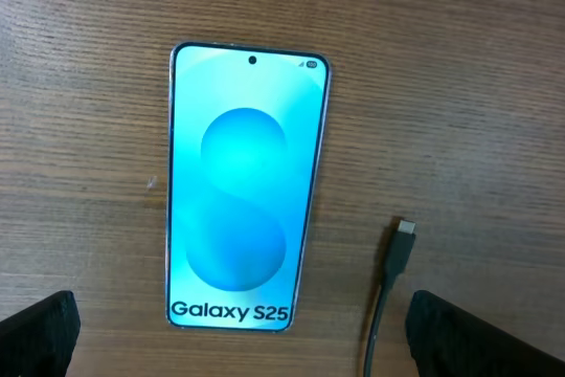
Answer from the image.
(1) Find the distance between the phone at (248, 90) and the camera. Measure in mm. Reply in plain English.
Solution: 152 mm, roughly.
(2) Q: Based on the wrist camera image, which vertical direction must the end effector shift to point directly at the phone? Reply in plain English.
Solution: Shift up.
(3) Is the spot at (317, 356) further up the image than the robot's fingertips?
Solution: No.
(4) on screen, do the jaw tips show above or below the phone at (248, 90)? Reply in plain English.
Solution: The jaw tips appear below the phone at (248, 90) in the picture.
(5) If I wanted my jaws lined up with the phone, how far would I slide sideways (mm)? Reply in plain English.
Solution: Roughly 2 mm to the right for the phone.
